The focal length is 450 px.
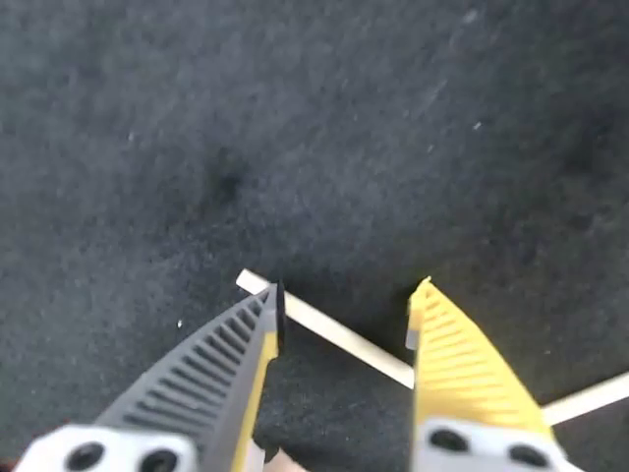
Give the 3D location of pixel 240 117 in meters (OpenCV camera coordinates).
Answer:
(-0.014, -0.025, 0.100)

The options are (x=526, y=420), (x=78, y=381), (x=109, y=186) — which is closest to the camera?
(x=526, y=420)

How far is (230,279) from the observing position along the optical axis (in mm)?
122

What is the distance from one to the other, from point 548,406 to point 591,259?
0.184ft

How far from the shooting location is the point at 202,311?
0.127 meters

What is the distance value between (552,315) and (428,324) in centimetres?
4.4

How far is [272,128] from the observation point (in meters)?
0.101

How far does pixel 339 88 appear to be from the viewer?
9.6cm

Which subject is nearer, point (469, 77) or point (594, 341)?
point (469, 77)

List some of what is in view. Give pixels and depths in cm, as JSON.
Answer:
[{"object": "chopstick", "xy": [330, 331], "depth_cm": 13.0}]

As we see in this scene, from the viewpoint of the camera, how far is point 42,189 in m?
0.110

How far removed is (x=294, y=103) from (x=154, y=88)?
3.0 cm

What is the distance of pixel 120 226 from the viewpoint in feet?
0.375

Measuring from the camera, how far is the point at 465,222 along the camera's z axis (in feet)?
0.367

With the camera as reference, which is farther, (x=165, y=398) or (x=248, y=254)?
(x=248, y=254)

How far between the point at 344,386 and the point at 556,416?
2.75 inches

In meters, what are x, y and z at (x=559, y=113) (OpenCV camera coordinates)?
(0.056, -0.026, 0.098)

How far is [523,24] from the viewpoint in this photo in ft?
0.294
